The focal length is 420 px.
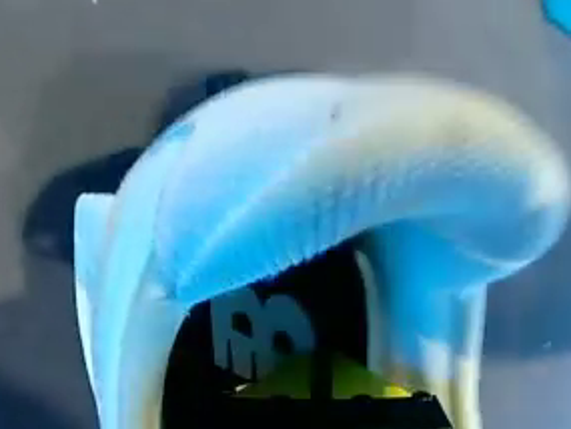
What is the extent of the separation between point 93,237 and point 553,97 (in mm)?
292

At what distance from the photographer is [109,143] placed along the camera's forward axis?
133 mm

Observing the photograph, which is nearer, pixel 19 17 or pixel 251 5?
pixel 19 17

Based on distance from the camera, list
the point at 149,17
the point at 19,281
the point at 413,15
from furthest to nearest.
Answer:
the point at 413,15, the point at 149,17, the point at 19,281

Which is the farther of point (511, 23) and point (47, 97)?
point (511, 23)

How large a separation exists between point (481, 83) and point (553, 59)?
0.351ft

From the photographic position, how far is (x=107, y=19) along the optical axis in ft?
0.44

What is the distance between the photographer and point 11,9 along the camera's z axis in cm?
11.9

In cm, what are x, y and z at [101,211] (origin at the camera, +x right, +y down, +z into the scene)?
(-5.7, -0.1, 12.2)

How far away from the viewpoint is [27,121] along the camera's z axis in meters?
0.12

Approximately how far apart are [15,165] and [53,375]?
0.07 metres

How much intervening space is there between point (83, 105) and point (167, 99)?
1.20 inches

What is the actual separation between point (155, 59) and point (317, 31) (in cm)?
7.1

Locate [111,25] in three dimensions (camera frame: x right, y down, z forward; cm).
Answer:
(-6.6, -6.8, 13.5)

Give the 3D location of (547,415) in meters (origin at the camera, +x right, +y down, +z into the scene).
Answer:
(0.174, 0.140, 0.222)

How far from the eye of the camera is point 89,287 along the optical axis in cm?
12.0

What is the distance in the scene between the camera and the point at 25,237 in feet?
0.39

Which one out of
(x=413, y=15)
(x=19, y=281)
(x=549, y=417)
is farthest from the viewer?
(x=549, y=417)

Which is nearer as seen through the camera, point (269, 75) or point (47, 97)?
point (47, 97)

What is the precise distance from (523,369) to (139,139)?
0.776 ft

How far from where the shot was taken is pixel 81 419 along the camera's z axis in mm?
121

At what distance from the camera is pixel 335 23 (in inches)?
6.86

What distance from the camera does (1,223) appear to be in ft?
0.38
